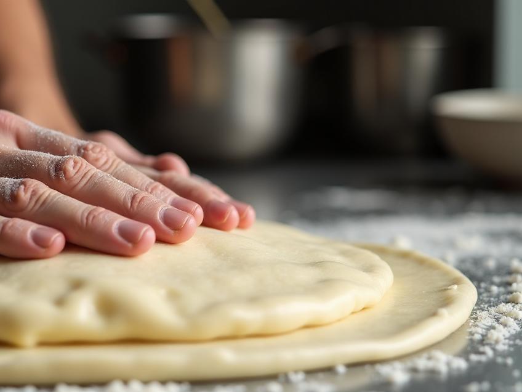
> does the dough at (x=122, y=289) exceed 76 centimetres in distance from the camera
no
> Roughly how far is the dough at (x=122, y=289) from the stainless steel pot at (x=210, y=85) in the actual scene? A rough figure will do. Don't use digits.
sixty-seven centimetres
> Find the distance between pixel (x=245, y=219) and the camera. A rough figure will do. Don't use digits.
sixty-nine centimetres
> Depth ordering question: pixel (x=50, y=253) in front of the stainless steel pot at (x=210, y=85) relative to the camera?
yes
